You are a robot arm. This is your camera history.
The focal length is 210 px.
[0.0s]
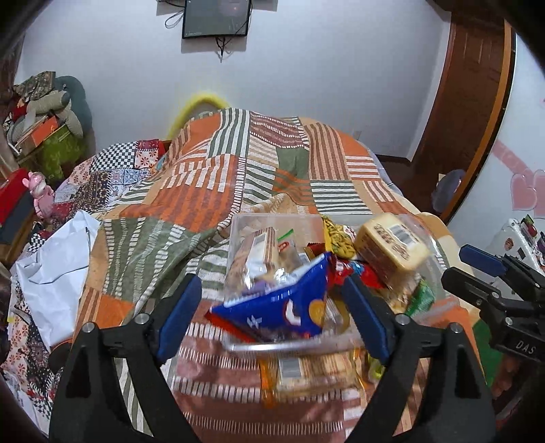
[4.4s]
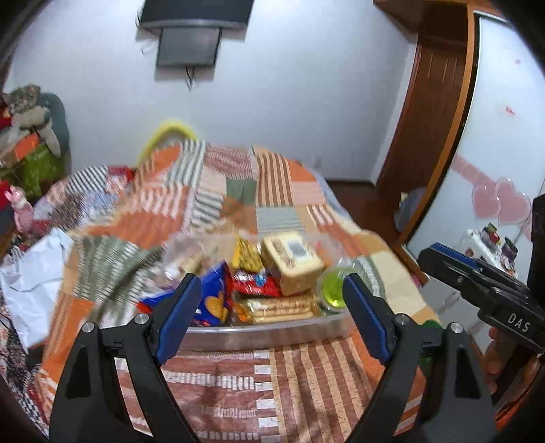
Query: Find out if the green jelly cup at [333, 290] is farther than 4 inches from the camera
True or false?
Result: True.
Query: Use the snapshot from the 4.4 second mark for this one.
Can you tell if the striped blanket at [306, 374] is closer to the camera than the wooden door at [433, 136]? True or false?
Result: True.
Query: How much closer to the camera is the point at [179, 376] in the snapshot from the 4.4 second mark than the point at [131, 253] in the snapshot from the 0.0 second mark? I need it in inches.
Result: 2.2 inches.
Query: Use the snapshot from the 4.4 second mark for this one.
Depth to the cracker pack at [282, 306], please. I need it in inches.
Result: Roughly 8.5 inches.
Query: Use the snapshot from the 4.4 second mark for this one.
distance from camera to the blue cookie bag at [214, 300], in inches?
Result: Roughly 7.8 inches.
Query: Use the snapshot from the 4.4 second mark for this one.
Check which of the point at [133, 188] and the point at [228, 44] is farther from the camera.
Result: The point at [228, 44].
